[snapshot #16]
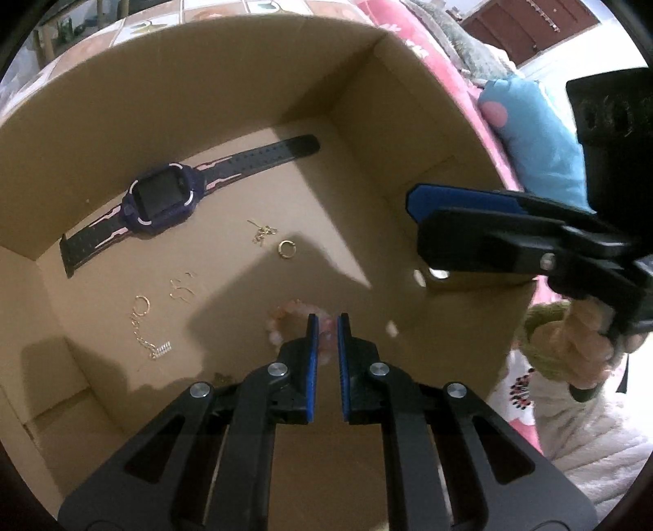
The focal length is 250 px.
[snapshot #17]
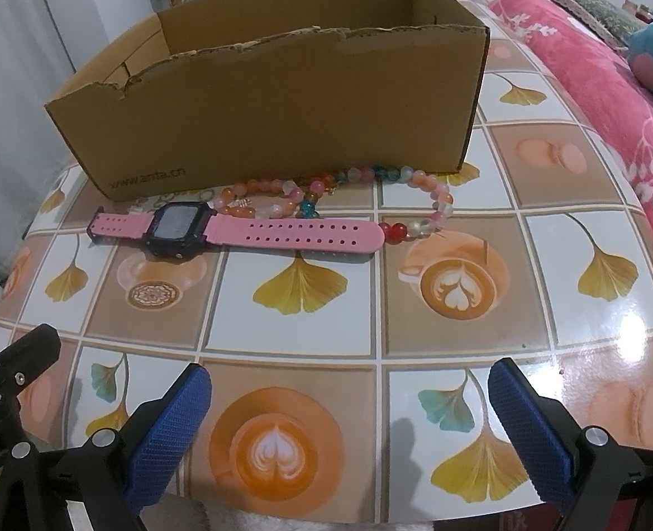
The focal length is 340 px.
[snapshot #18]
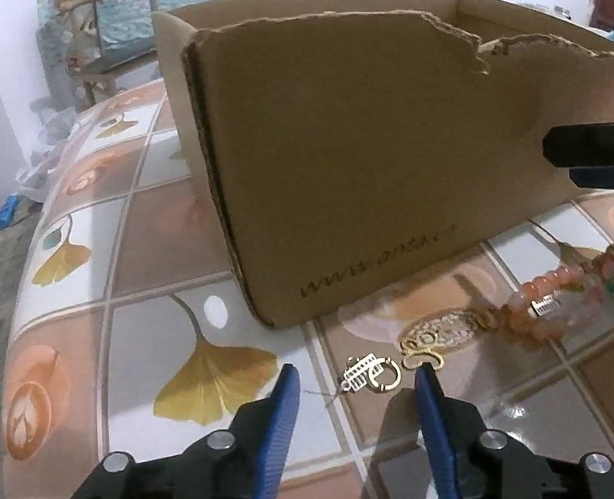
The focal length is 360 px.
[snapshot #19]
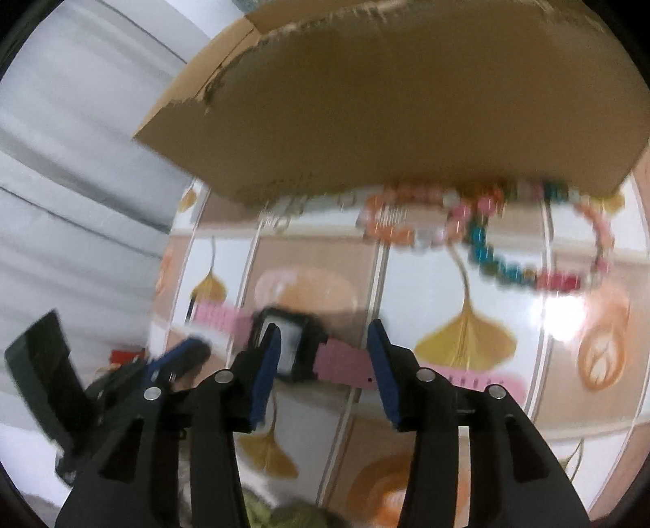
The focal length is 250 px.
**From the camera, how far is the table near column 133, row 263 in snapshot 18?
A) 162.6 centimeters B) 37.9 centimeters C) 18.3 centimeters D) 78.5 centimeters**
C

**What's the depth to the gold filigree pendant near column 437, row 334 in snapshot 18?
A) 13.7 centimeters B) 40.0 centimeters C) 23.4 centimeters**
A

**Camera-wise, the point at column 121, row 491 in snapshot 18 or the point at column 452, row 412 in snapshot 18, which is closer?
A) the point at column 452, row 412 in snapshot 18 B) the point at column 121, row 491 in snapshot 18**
B

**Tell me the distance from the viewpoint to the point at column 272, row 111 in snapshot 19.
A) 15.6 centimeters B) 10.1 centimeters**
B

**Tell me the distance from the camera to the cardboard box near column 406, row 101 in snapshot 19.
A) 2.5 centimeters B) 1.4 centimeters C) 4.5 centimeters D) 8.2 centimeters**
D

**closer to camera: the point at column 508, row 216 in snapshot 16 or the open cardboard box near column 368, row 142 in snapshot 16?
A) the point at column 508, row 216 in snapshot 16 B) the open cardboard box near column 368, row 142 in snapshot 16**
A

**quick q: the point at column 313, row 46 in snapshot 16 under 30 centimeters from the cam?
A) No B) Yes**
B

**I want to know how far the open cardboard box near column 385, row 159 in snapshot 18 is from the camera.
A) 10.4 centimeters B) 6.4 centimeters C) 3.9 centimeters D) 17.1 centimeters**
A

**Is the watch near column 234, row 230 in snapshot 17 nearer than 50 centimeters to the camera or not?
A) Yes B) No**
A

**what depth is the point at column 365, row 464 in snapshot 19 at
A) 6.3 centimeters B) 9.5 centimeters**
B

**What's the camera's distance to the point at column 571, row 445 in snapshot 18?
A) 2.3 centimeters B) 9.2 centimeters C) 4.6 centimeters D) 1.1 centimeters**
B

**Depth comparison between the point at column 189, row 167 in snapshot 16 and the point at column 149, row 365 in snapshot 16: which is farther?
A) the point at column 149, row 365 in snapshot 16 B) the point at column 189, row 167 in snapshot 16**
B

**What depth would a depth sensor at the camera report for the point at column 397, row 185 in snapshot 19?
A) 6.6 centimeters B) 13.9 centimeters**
B

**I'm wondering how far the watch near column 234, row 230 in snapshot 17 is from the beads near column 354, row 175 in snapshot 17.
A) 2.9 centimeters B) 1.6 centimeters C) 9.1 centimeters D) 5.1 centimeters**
C

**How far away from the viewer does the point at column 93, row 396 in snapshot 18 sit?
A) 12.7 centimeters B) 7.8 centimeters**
A

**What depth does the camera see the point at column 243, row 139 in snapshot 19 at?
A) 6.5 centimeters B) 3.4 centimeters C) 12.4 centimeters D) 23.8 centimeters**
C

